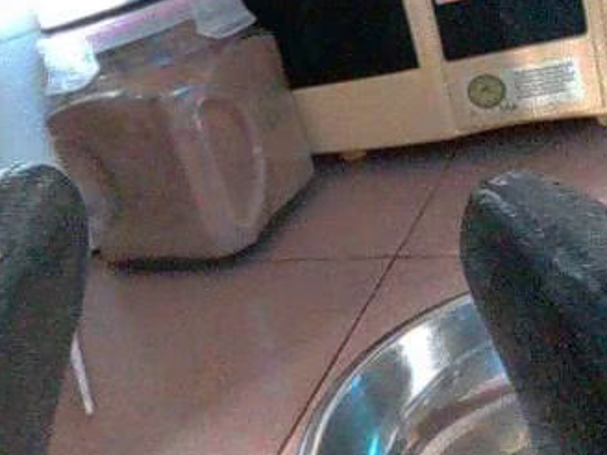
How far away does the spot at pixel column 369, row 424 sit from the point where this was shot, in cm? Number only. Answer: 23.2
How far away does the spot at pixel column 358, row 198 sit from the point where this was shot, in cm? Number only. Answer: 43.4
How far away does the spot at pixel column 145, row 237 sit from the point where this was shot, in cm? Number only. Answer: 41.0
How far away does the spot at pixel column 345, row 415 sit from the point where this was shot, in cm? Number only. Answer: 22.7
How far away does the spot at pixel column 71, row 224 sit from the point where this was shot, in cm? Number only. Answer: 9.5
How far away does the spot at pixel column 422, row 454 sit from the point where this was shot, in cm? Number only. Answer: 23.3
